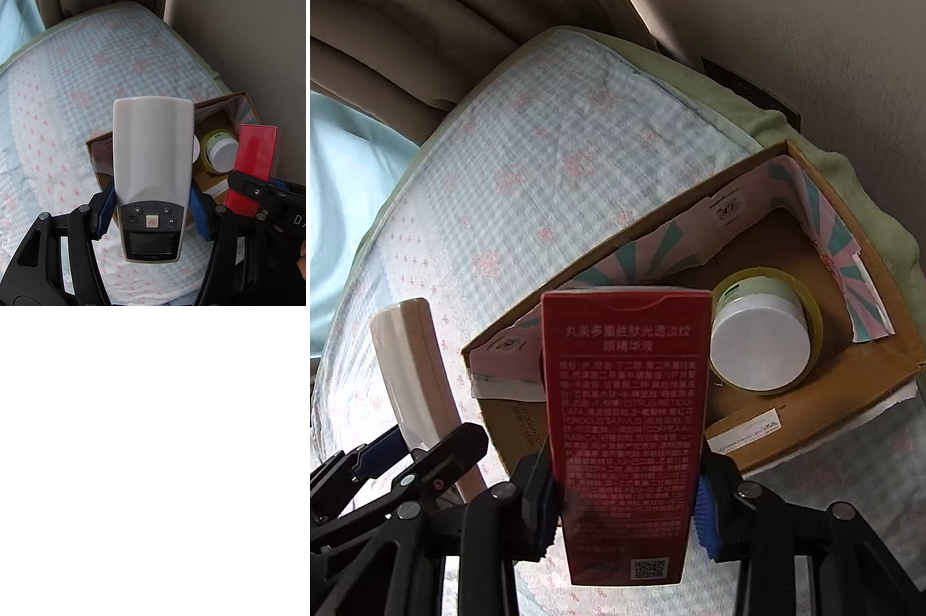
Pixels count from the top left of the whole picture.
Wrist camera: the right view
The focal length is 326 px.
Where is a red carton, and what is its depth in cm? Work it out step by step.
Position in the image: (628, 409)
Edges: (549, 438), (703, 434)
Span in pixels = √((703 − 549)² + (438 − 434)²) = 154 px
Real span ≈ 4.1 cm
Depth = focal length × real span ÷ span in pixels = 326 × 4.1 ÷ 154 = 8.7 cm
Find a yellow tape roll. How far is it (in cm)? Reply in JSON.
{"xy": [815, 314], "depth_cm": 20.1}
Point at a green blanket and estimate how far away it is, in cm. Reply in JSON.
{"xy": [887, 235], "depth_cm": 21.7}
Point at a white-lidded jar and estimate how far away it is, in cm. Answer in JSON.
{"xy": [760, 340], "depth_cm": 19.3}
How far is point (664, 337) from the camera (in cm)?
7.9
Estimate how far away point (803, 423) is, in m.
0.17
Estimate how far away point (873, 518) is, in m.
0.20
